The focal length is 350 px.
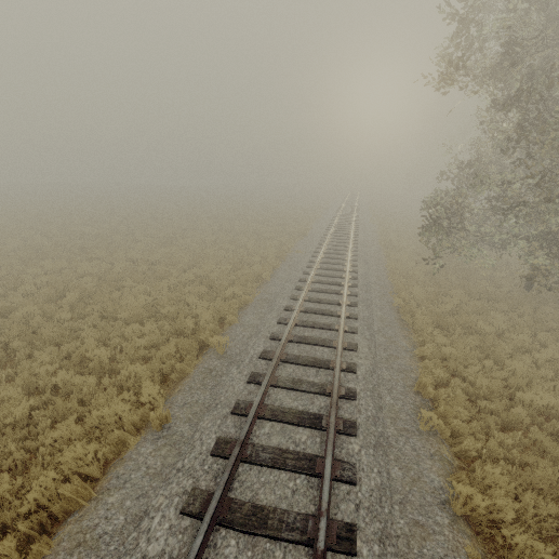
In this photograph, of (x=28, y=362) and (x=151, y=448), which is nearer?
(x=151, y=448)

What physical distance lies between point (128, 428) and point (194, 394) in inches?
58.3

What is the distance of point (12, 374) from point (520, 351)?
14.6 metres

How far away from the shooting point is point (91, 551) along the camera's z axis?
14.8 ft

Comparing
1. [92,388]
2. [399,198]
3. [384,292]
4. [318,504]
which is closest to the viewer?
[318,504]

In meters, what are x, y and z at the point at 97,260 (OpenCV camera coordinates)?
(-9.21, -0.98, 17.59)

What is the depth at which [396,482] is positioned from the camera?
5.73m

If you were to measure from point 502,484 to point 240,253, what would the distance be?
1650 cm

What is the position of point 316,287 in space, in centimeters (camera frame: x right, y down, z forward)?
(153, 32, 1439)

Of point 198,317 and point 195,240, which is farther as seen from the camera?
point 195,240

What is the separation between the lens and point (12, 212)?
30.3 metres

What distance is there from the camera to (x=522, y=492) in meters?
5.78

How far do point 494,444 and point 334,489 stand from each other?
4.01m

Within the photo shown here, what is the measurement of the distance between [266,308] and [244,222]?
19.9 meters

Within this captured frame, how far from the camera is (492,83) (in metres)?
12.1

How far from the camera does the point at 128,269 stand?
53.7ft

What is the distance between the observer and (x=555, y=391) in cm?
880

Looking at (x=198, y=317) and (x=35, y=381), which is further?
(x=198, y=317)

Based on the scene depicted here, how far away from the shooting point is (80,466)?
20.0ft

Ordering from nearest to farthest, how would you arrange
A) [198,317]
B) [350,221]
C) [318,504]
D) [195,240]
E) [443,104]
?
[318,504] → [198,317] → [195,240] → [350,221] → [443,104]

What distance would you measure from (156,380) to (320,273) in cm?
969

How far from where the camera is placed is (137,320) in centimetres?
1139

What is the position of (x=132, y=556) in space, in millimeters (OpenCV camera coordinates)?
(-1899, 3576, 4399)
